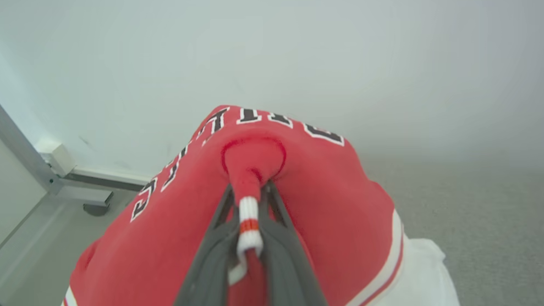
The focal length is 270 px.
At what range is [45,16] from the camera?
1.538 ft

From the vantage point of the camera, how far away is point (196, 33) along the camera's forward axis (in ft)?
1.47

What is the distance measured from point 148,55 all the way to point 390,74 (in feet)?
1.35

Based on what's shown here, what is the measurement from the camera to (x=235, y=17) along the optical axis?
0.42 metres

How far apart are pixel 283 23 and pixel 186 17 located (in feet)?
0.52

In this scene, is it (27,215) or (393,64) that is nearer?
(393,64)

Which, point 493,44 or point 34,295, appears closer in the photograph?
point 493,44

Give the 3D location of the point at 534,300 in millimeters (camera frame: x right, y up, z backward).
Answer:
(211, -117, -206)

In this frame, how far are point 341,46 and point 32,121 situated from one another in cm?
77.6

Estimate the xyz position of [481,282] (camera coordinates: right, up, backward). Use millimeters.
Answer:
(175, -108, -219)

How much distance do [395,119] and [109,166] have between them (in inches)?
27.20

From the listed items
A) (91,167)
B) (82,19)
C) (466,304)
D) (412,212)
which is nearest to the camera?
(466,304)

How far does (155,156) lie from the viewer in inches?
24.55

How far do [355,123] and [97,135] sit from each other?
59.7 cm

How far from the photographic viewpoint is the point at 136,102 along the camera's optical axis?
0.55m

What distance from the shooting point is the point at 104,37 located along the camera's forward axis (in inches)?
18.72

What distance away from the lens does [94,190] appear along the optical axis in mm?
703

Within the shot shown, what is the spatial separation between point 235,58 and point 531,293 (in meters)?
0.46

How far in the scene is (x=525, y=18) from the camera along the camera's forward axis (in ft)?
1.19

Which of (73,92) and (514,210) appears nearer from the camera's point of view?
(514,210)

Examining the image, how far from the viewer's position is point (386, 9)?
0.39 m

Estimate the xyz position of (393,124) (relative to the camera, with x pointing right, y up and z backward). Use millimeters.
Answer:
(204, 46, -472)

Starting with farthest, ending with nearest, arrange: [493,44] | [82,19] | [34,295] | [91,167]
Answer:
[91,167] → [34,295] → [82,19] → [493,44]
